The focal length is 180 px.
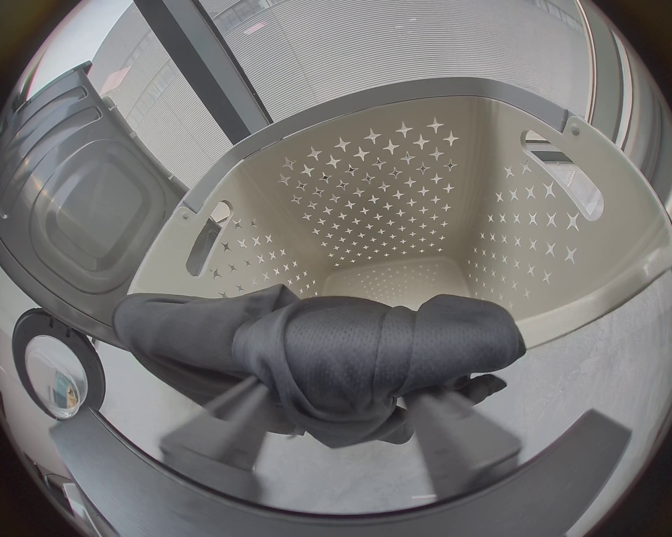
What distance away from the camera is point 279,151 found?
0.711 feet

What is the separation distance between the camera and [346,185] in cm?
26.2

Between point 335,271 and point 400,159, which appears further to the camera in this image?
point 335,271

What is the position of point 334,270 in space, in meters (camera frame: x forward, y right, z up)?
(0.455, -0.005, -0.006)

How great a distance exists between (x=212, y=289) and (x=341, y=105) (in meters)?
0.264

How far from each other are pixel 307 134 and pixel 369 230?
20.4cm

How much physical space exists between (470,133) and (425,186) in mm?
100

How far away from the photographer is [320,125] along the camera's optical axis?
19.0 cm

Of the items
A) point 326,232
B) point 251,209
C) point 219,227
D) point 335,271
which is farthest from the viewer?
point 335,271

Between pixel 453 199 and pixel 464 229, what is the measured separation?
66mm

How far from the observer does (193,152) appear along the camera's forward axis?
480 mm

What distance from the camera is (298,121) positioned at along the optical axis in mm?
185

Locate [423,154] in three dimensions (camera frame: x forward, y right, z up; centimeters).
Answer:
(20.6, 11.7, 15.4)

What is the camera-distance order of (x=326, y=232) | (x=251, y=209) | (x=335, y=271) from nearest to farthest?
(x=251, y=209) → (x=326, y=232) → (x=335, y=271)

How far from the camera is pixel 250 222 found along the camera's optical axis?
25.3cm

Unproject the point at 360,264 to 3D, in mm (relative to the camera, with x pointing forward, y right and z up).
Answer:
(444, 59, 8)

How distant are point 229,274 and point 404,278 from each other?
346 mm

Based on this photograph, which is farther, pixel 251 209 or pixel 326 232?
pixel 326 232

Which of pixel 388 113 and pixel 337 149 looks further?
pixel 337 149

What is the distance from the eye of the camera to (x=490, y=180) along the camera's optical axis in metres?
0.182

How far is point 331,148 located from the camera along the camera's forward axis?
0.701 feet

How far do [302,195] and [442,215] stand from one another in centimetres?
24.1

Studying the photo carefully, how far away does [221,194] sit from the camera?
0.205 meters
